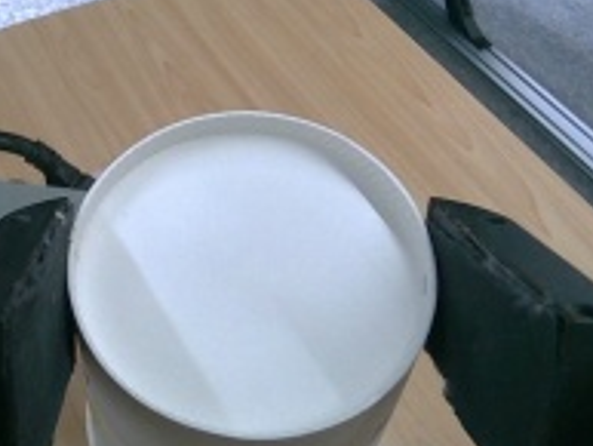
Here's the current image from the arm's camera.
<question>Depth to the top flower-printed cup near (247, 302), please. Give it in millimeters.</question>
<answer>That's 90 mm.</answer>
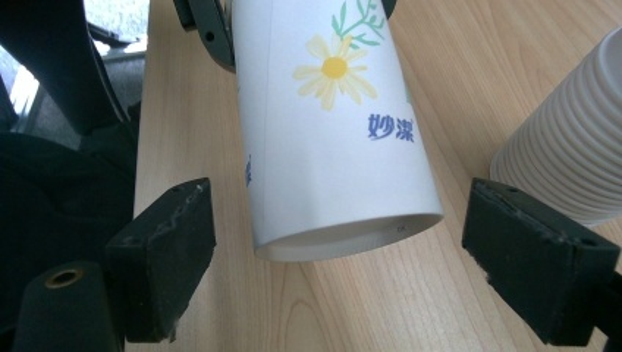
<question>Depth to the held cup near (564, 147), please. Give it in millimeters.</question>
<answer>That's 156 mm.</answer>
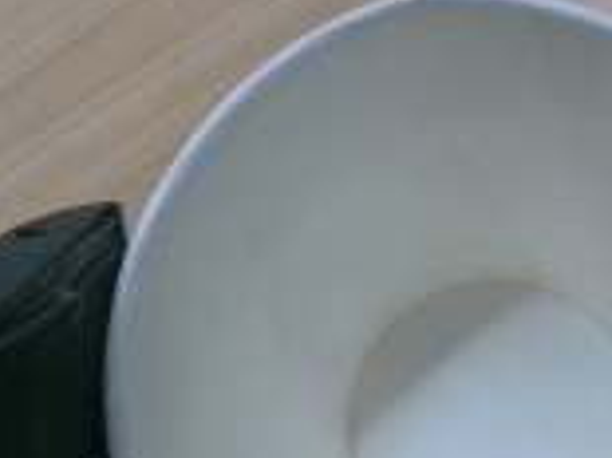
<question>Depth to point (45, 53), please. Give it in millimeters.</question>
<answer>That's 208 mm.</answer>
